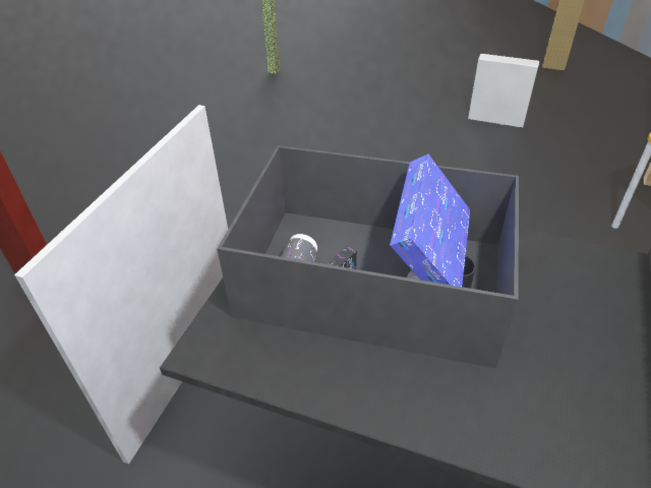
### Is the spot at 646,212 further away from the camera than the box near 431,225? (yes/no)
yes

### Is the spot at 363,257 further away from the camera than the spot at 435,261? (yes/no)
yes

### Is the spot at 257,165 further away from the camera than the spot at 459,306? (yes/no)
yes

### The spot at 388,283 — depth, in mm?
1076 mm

